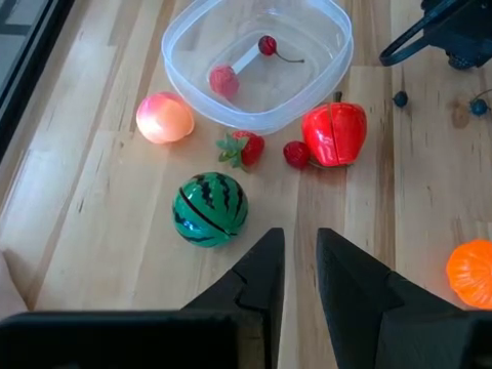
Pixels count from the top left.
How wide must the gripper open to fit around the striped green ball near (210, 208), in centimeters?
roughly 6 centimeters
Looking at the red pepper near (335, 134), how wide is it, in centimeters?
roughly 6 centimeters
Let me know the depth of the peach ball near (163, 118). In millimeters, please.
roughly 310 millimeters
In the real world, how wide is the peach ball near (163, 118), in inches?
roughly 2 inches
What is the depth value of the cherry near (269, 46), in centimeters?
roughly 36 centimeters
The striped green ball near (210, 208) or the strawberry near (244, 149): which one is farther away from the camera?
the strawberry
